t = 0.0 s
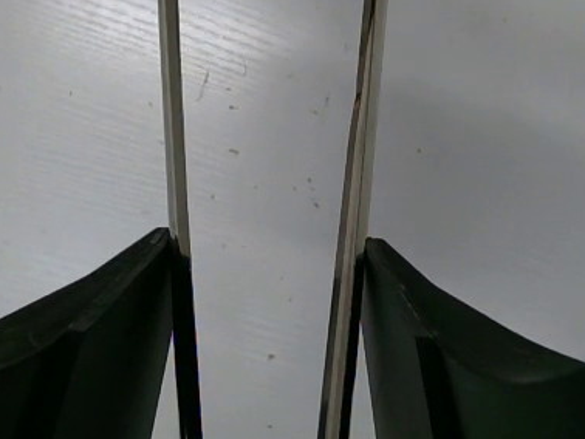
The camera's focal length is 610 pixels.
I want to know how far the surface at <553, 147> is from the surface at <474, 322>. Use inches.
10.0 inches
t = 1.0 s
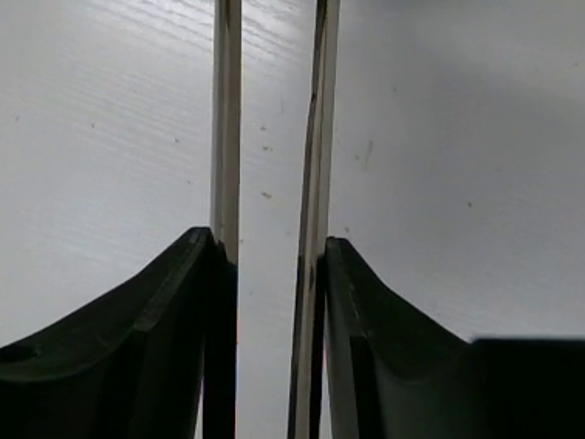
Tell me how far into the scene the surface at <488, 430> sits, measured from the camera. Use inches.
1.6 inches
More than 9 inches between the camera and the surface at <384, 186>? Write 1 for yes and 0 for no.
1
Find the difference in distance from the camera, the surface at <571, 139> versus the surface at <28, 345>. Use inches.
7.6 inches
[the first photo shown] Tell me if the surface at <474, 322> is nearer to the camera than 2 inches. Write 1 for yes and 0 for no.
0
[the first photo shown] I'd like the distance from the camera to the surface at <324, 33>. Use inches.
11.9 inches
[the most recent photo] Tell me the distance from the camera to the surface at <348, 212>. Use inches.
11.7 inches
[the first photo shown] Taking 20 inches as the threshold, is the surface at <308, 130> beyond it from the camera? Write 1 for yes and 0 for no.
0
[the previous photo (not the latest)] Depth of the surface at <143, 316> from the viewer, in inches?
4.7 inches
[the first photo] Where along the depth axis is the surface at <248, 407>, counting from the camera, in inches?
14.5 inches
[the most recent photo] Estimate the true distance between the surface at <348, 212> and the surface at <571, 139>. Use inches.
4.2 inches
